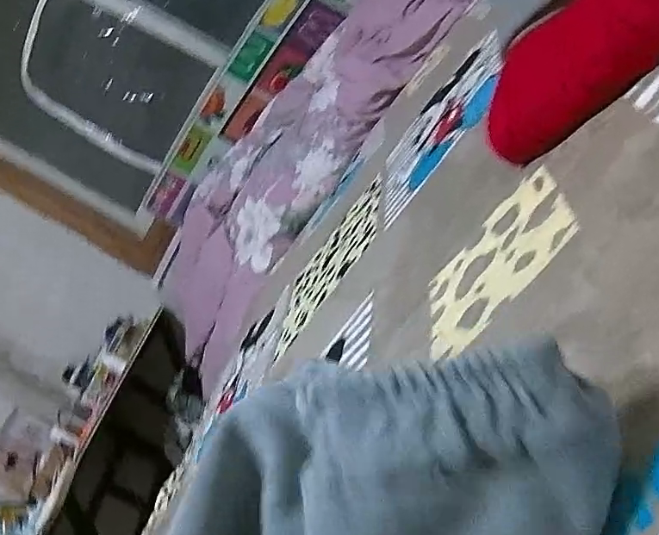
**Camera-to-point (x=293, y=248) range?**
148 cm.

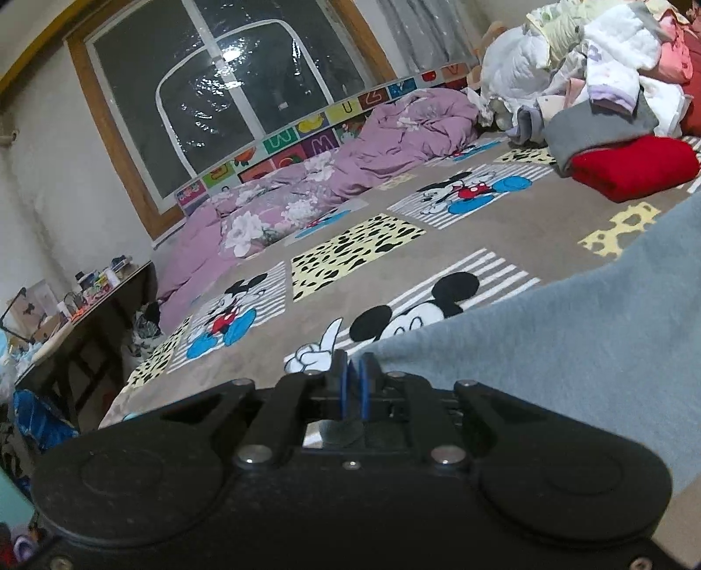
**Camera-to-point (x=349, y=102) range?**
146 cm.

